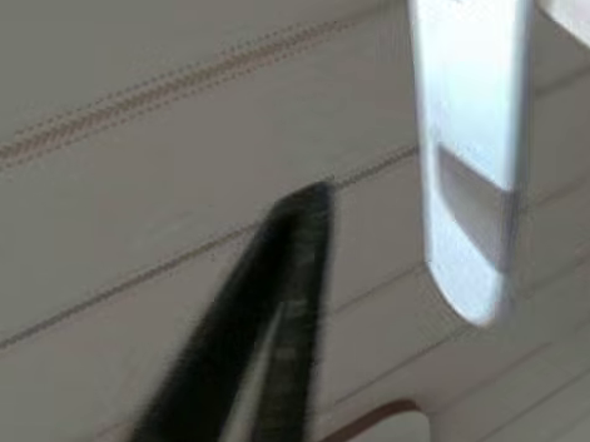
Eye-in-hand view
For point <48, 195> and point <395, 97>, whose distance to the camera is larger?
point <395, 97>
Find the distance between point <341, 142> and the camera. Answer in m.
0.545
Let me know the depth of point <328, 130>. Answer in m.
0.534
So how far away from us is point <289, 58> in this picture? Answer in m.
0.486
